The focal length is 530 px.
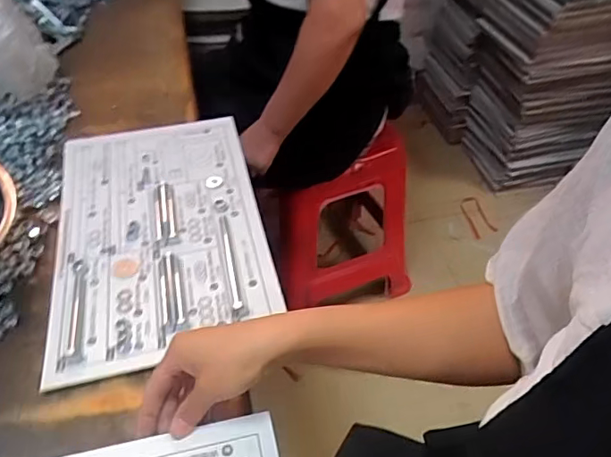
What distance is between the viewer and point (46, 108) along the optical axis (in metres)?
0.83

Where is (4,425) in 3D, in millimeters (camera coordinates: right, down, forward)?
(-271, 177, 474)

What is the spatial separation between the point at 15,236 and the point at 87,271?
113 mm

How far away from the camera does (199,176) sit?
2.356ft

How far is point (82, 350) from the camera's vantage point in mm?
520

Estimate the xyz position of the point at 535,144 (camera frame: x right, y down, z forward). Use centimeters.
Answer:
(74.7, -27.4, 171.0)

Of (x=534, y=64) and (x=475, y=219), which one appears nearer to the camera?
(x=534, y=64)

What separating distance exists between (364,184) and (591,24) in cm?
83.6

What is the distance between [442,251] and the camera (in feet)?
5.54

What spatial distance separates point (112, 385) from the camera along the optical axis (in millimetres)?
497

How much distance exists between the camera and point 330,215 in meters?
1.67

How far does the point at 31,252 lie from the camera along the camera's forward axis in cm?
61.7

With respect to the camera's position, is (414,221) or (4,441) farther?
(414,221)

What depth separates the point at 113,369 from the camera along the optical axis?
50.5cm

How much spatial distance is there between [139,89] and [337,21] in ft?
1.18

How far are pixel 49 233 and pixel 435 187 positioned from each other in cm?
141.5

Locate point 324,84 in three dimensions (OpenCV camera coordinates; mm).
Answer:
(32, -237, 867)

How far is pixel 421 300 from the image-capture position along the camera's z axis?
44.9 centimetres

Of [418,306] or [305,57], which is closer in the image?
[418,306]

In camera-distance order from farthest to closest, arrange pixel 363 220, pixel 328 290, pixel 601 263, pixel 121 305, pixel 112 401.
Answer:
pixel 363 220, pixel 328 290, pixel 121 305, pixel 112 401, pixel 601 263

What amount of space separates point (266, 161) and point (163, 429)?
1.952 ft

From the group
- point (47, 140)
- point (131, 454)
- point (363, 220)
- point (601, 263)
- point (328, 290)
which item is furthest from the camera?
point (363, 220)

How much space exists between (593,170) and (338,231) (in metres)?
1.39
